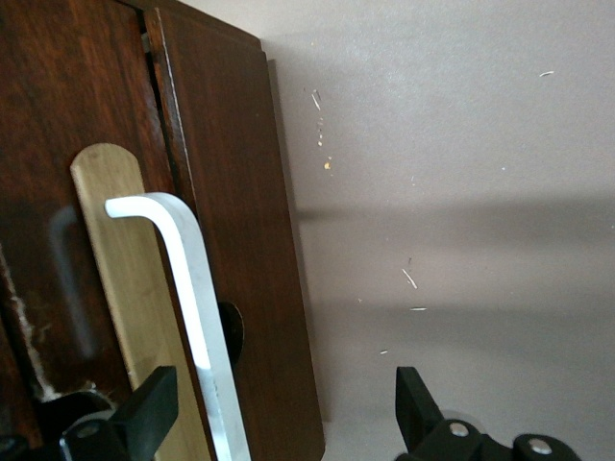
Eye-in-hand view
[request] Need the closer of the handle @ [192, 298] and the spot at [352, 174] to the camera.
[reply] The handle @ [192, 298] is nearer the lens.
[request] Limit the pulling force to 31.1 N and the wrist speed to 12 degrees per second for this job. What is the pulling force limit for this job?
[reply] The pulling force is limited to 31.1 N.
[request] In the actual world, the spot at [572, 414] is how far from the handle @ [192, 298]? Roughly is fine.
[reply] approx 27 centimetres
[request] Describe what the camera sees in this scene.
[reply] A dark brown wooden cabinet or door fills the left side, with a pale metal handle mounted over a light wooden strip. To the right is a plain greyish surface with small bits of debris and soft shadows. Black gripper fingers reach in from the bottom edge.
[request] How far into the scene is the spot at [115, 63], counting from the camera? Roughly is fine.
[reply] Approximately 15 centimetres.
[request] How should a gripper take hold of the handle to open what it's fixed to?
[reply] Close the jaws around the long straight part of the handle, then pull steadily without twisting it.
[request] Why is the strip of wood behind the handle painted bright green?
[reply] It isn't green; the strip is a light tan, bare-looking wood.
